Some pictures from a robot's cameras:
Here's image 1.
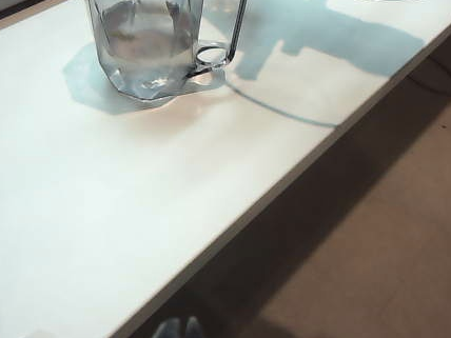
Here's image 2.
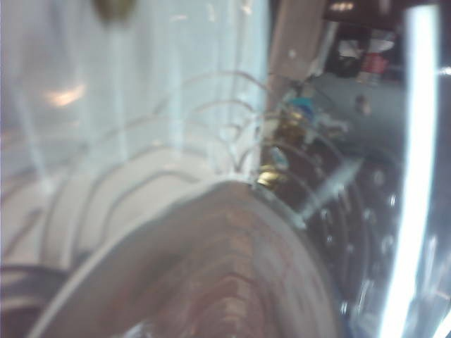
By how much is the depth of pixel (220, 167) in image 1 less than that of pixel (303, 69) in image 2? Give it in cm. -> 20.2 cm
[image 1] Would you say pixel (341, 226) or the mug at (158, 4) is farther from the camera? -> pixel (341, 226)
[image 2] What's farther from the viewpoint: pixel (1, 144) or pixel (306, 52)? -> pixel (306, 52)
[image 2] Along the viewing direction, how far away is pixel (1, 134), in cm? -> about 18.6 cm
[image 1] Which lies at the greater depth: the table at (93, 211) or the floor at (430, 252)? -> the floor
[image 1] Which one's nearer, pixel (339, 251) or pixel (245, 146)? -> pixel (245, 146)
